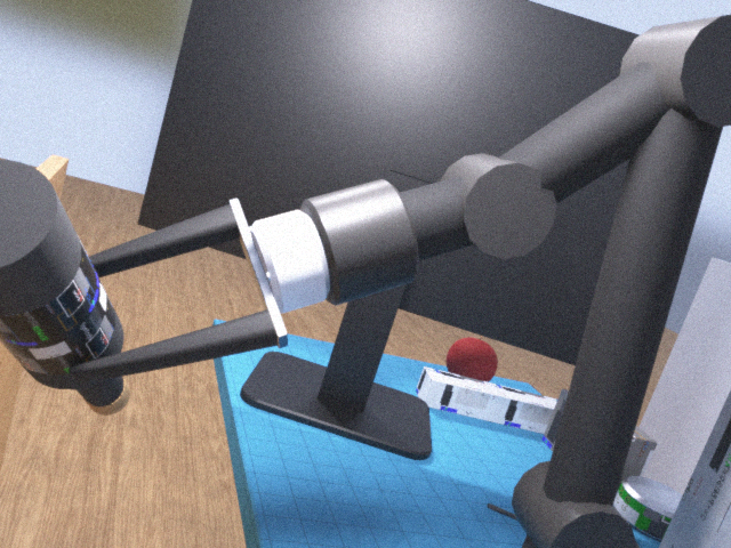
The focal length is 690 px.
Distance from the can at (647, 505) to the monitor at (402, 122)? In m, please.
0.481 m.
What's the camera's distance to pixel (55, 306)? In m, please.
0.330 m.
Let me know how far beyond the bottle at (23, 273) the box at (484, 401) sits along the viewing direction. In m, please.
0.614 m.
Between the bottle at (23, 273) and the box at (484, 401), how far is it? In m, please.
0.706 m.
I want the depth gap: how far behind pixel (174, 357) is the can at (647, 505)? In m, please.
0.347 m.
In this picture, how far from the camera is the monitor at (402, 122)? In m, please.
0.750 m.
